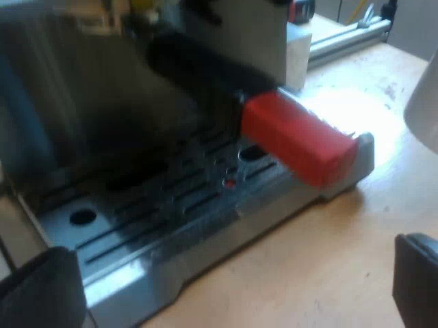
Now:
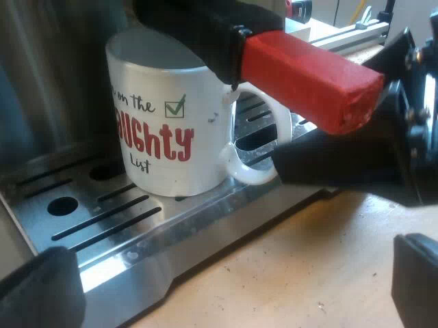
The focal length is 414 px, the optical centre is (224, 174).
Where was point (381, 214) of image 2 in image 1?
[377, 216]
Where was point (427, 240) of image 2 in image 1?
on the gripper
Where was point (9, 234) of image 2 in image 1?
[38, 244]
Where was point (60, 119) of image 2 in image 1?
[78, 134]
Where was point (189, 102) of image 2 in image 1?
moved
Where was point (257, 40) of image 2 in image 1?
[254, 104]
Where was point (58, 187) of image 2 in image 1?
[78, 198]
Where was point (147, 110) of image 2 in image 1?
moved
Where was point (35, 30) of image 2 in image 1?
[54, 58]
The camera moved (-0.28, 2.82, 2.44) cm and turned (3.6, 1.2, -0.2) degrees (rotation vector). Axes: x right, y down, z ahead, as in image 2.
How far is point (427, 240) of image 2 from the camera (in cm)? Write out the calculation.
In image 1: it moves with the camera, so can't triangulate
Depth ≈ 10.7 cm
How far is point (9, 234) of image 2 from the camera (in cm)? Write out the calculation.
In image 1: (38, 244)
Lens distortion: small
With the camera's turn undone = (38, 244) rotated by (-3.6, -1.2, 0.2) degrees = (25, 271)
Shift in y = 271 − 234 = 37 px
Pixels from centre = 271 − 174 = 97 px
Depth = (focal length × move down − pixels from centre × move ahead) ÷ shift = (414 × 2.82 − 97 × 2.44) ÷ 37 = (1167.48 − 236.68) ÷ 37 = 930.8 ÷ 37 = 25.2 cm
